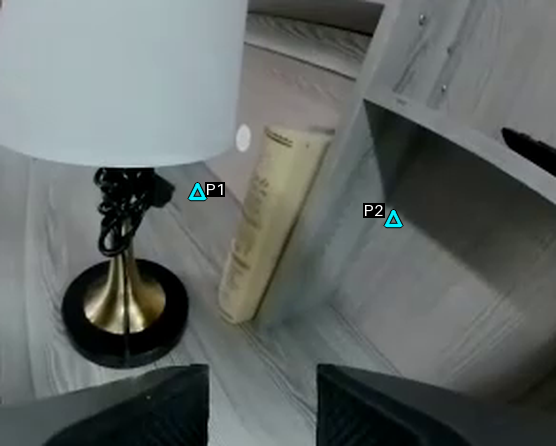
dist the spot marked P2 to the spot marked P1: 14.8 inches
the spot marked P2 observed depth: 13.2 inches
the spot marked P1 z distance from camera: 21.9 inches
